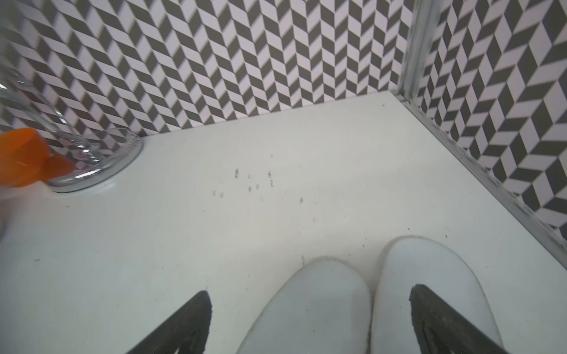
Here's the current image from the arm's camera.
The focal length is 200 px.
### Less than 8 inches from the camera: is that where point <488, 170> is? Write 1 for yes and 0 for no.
0

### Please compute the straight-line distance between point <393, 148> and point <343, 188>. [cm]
about 11.5 centimeters

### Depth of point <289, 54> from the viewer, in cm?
about 37.9 centimeters

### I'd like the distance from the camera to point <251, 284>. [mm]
about 192 millimeters

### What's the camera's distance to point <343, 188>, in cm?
about 26.1 centimeters

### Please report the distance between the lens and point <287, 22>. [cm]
about 34.8 centimeters

